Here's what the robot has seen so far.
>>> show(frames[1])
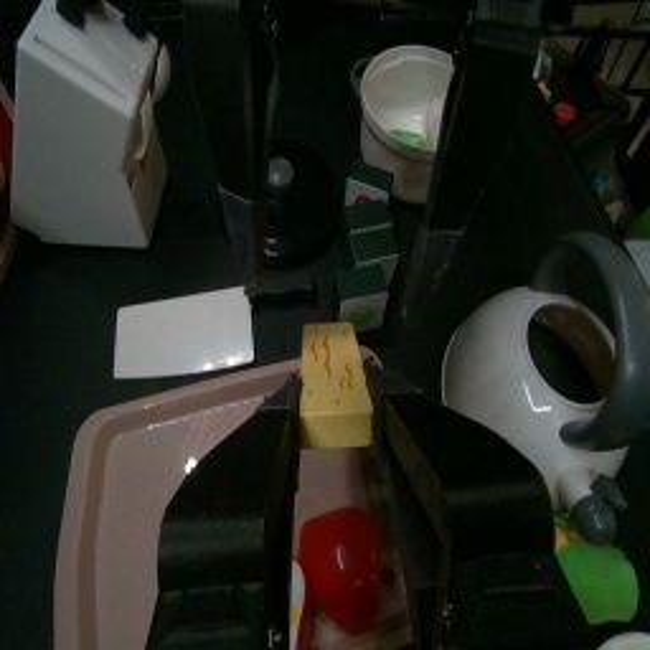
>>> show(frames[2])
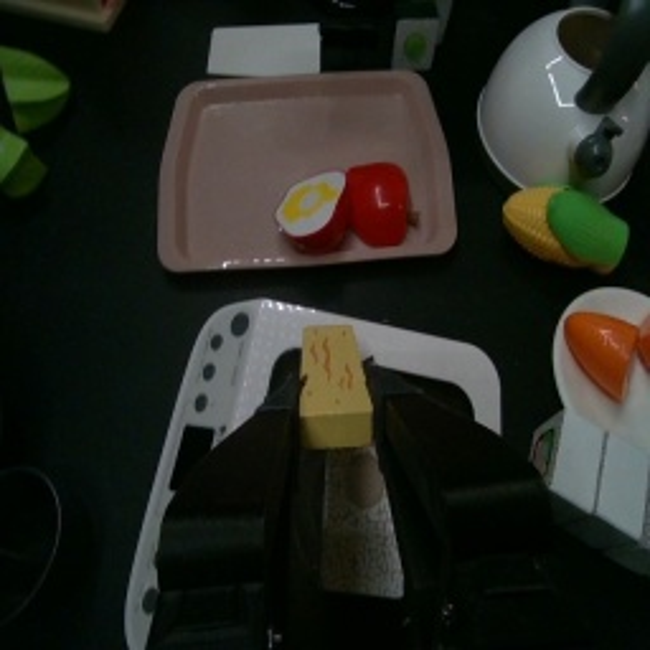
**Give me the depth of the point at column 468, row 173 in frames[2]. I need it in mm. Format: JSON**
{"estimate_mm": 325}

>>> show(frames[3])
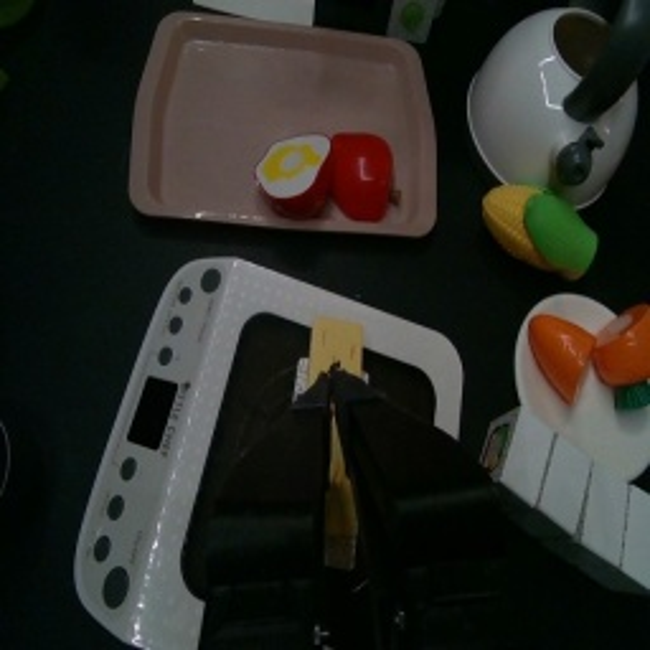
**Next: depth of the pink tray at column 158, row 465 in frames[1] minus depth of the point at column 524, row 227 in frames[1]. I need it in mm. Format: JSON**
{"estimate_mm": -115}

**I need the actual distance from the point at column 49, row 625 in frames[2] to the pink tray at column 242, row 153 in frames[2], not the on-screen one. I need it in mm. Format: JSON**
{"estimate_mm": 271}

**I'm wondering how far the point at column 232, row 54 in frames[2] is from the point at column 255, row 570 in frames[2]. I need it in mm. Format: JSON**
{"estimate_mm": 390}

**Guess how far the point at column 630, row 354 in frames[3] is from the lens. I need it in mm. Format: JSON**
{"estimate_mm": 251}

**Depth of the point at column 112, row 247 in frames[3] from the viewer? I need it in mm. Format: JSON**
{"estimate_mm": 269}

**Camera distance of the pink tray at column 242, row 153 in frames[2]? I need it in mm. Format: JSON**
{"estimate_mm": 331}

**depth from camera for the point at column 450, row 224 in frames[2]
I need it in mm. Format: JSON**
{"estimate_mm": 296}

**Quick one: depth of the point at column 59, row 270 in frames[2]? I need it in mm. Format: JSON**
{"estimate_mm": 292}

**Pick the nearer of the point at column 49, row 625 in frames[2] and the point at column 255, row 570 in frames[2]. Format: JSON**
{"estimate": "point at column 255, row 570 in frames[2]"}

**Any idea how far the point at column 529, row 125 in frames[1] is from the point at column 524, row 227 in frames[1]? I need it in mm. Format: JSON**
{"estimate_mm": 125}

